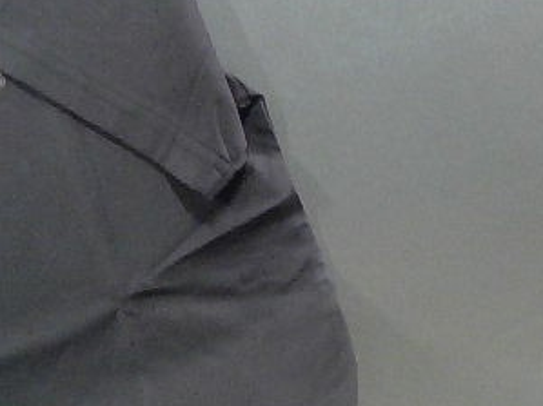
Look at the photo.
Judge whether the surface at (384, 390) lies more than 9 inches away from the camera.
Yes.
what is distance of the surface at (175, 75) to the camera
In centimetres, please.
46 centimetres.
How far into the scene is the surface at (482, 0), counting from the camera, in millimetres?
452 millimetres.
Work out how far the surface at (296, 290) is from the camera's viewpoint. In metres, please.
0.43 metres.
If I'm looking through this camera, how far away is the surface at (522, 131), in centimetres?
43 centimetres.
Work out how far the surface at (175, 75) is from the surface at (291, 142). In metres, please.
0.08 metres.
